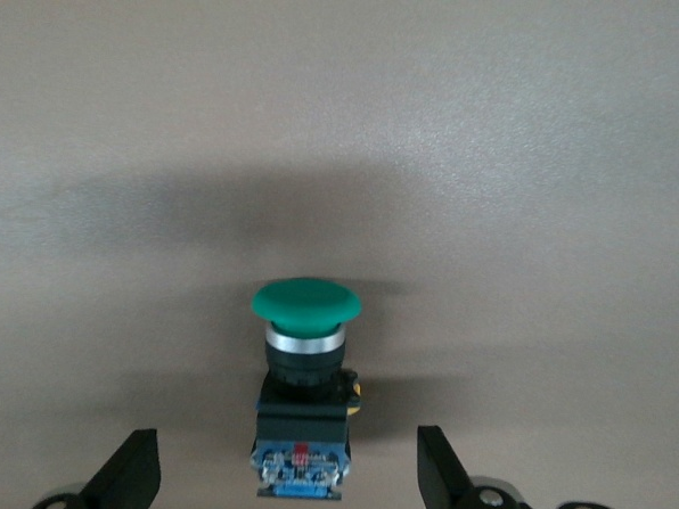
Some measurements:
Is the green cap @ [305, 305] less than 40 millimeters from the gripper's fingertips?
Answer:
No.
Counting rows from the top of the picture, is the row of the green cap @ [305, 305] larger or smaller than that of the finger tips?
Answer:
Smaller.
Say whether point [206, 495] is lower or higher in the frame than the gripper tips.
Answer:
Lower.
